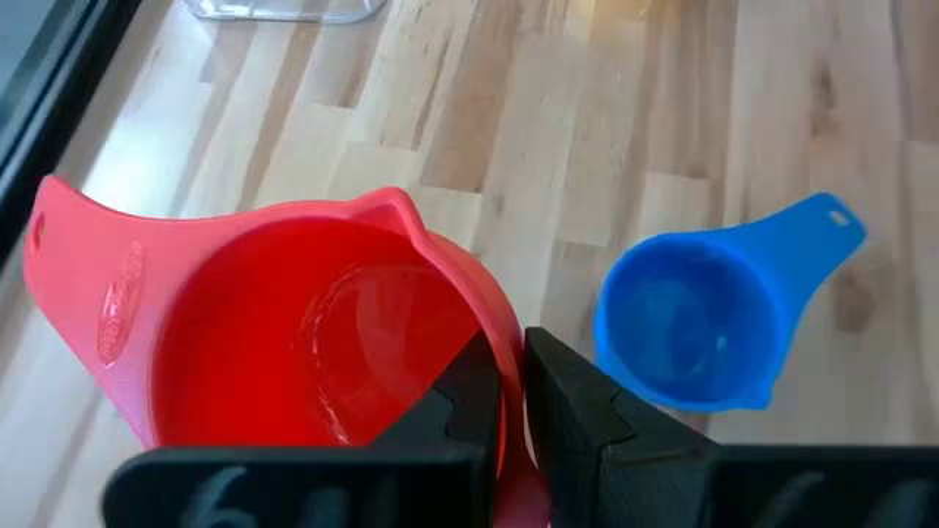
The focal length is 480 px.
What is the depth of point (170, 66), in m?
0.320
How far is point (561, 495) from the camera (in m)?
0.075
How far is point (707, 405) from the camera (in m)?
0.189
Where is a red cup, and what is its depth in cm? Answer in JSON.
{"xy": [266, 324], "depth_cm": 11.9}
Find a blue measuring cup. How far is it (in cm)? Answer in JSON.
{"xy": [706, 292], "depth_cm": 23.1}
